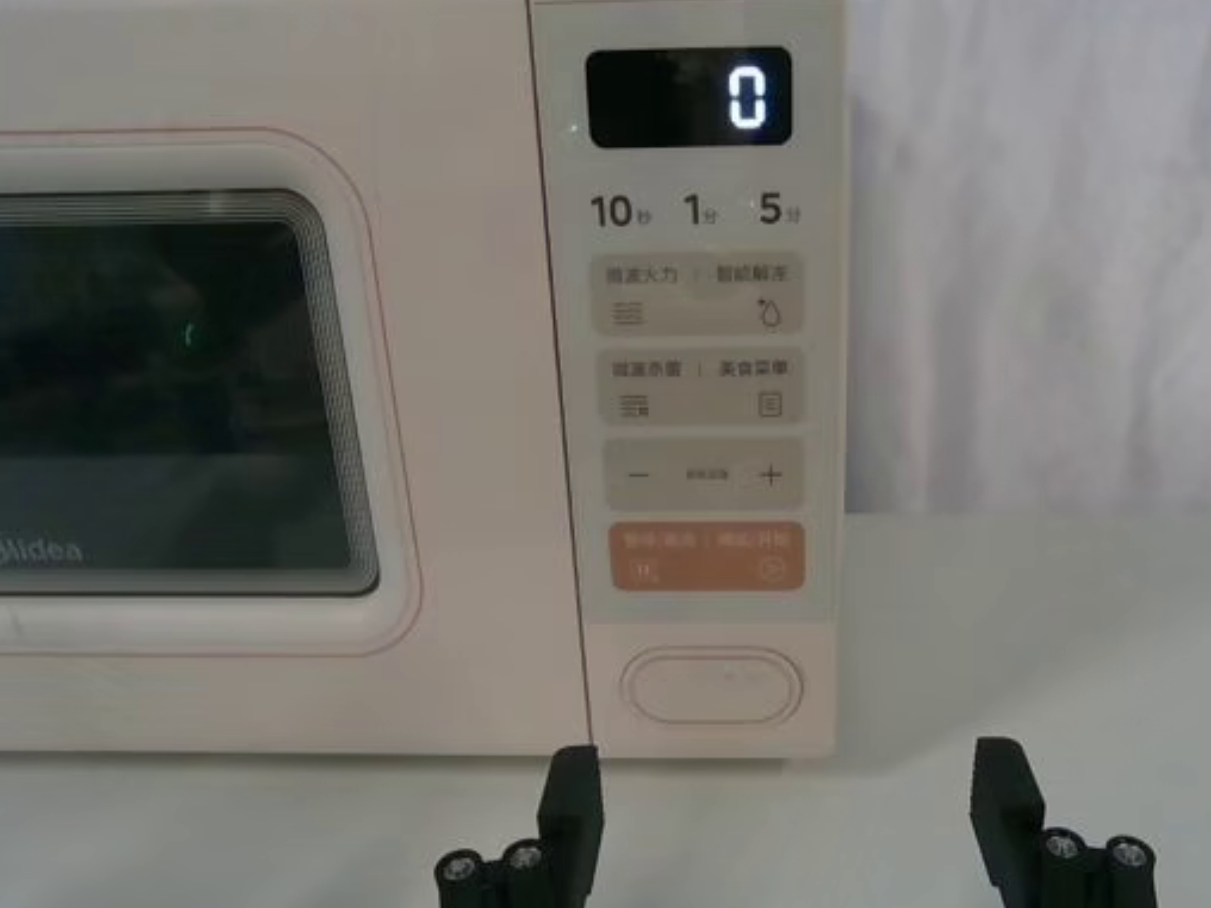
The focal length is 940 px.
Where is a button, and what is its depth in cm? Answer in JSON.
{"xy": [713, 689], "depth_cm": 29.7}
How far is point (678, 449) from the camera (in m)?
0.27
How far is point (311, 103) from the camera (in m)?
0.24
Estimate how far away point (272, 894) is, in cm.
27.2
